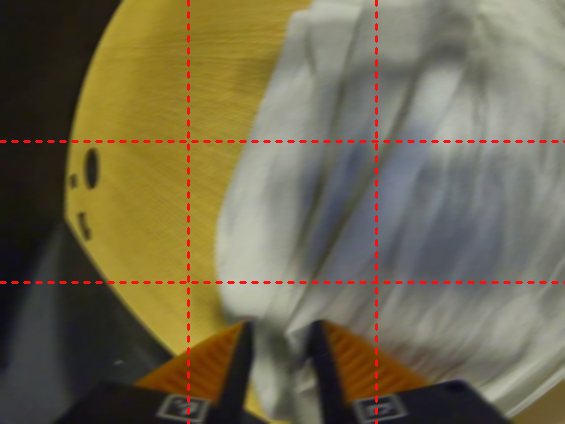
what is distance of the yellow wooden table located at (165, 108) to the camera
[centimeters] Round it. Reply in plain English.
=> Maybe 19 cm.
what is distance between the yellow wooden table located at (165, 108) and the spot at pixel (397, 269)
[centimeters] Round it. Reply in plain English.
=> They're about 20 cm apart.
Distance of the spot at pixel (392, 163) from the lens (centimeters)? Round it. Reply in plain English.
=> It's about 10 cm away.
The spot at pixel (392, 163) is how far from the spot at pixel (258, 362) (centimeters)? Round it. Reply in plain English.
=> Around 14 cm.
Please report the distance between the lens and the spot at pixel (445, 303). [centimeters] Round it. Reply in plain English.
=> The depth is 9 cm.
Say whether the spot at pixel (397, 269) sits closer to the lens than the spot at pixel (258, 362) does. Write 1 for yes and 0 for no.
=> 1
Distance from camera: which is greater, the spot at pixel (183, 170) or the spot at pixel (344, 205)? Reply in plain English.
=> The spot at pixel (183, 170) is further.
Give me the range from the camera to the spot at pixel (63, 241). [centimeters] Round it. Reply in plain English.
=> It's 38 cm away.
